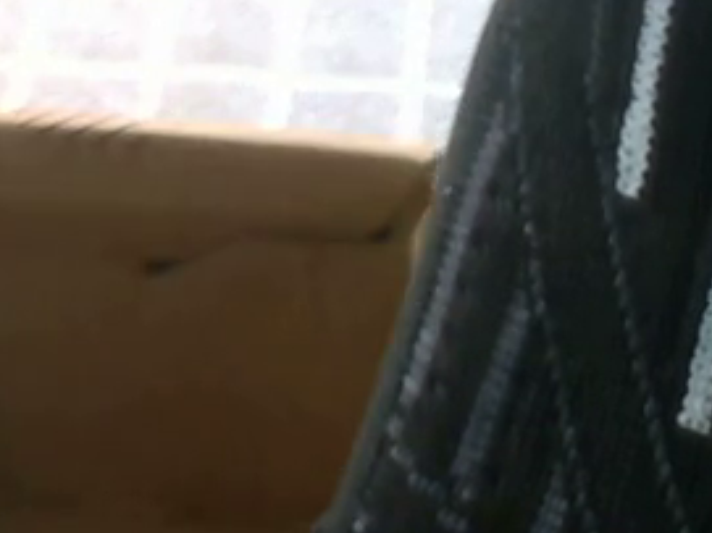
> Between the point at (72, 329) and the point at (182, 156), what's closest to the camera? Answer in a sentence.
For the point at (72, 329) versus the point at (182, 156), closer to the camera is the point at (182, 156).
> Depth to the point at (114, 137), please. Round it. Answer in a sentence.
The distance from the camera to the point at (114, 137) is 27 centimeters.
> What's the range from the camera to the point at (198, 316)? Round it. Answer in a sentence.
In camera coordinates, the point at (198, 316) has a depth of 30 centimeters.
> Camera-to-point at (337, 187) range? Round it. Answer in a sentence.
In camera coordinates, the point at (337, 187) has a depth of 27 centimeters.
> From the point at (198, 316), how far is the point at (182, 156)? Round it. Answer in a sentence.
The vector from the point at (198, 316) to the point at (182, 156) has a length of 4 centimeters.
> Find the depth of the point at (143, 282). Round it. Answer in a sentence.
Measured from the camera, the point at (143, 282) is 30 centimeters away.
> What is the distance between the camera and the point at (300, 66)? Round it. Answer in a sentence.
Measured from the camera, the point at (300, 66) is 48 centimeters away.
